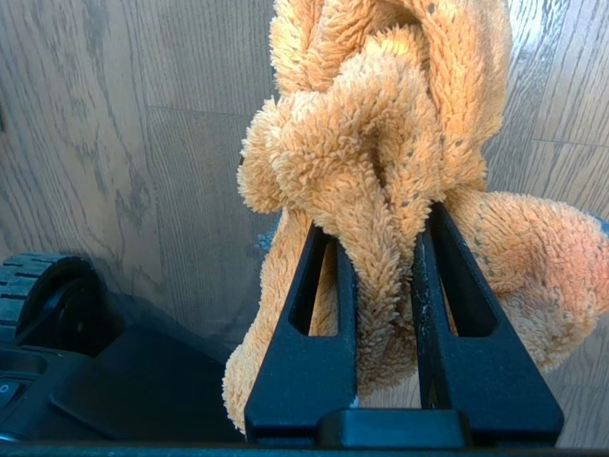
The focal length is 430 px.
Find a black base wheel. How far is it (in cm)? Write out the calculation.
Location: (34, 273)
Edges: (2, 264), (37, 316)
Size in the image = sqrt((37 - 2)^2 + (316 - 264)^2) = 63 px
Actual size: about 6.3 cm
Depth = focal length * actual size / size in the image = 430 * 6.3 / 63 = 43.0 cm
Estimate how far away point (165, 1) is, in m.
0.385
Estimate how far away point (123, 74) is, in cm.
41.4
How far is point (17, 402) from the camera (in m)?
0.306
